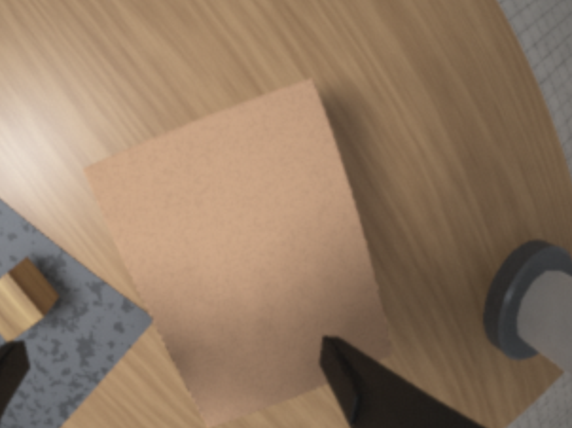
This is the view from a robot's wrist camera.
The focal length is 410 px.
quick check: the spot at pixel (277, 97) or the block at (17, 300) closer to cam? The spot at pixel (277, 97) is closer.
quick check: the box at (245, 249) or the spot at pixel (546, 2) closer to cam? The box at (245, 249) is closer.
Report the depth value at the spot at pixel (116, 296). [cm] Maybe 21.2 centimetres.
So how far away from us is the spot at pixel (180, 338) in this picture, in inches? Roughly 6.1 inches.
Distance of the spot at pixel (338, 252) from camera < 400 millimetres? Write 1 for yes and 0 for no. 1
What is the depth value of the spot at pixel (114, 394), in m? I'd estimate 0.224 metres.
